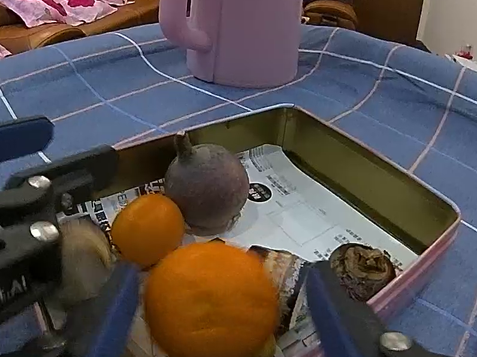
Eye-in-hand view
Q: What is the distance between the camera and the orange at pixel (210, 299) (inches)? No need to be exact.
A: 5 inches
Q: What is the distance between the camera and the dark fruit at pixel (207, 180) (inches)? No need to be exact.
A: 8 inches
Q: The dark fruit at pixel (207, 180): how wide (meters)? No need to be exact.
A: 0.05 meters
